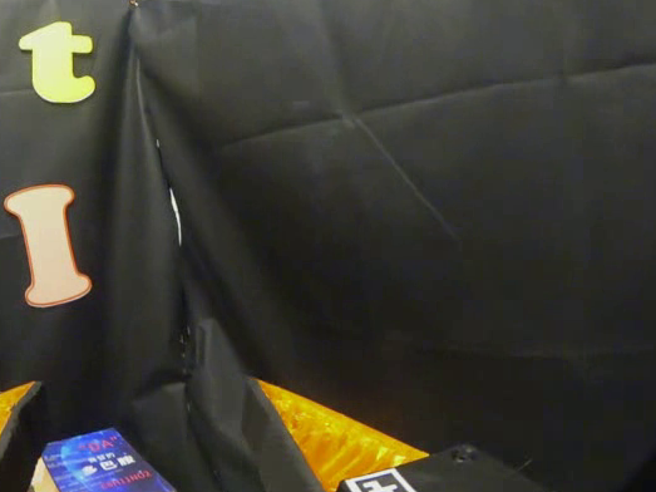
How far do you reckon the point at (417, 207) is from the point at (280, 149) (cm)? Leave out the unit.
26.7
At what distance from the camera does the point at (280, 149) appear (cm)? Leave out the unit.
66.9
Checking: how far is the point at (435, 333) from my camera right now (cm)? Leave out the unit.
57.0
